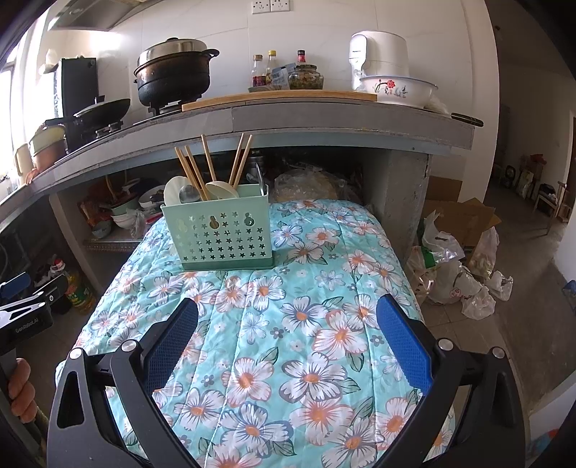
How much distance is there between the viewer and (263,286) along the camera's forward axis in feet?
1.151

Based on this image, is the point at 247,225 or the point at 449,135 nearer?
the point at 247,225

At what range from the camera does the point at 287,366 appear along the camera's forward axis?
0.789 ft

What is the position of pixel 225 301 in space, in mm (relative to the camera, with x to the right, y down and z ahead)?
(-96, 102, 334)

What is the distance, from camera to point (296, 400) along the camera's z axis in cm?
20.2

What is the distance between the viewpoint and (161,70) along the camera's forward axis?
0.458m

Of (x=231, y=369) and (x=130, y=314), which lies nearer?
(x=231, y=369)

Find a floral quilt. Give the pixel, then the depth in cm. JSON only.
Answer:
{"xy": [288, 306], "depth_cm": 31.3}

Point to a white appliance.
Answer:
[378, 54]

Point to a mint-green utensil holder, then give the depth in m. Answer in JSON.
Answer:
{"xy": [218, 232], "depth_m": 0.363}

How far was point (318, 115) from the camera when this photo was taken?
0.405 metres

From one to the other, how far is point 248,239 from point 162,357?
0.310m

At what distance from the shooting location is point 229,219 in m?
0.346

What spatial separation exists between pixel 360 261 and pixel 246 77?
924 mm

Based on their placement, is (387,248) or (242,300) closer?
(242,300)

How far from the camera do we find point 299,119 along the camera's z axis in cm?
41.3

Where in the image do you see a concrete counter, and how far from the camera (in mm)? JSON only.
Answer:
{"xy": [324, 115], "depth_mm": 406}

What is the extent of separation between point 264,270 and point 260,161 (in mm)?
645

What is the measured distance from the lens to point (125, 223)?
2.519 ft

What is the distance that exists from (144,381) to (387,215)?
0.643 metres

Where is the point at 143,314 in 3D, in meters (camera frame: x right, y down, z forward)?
(-0.245, 0.131, 0.308)
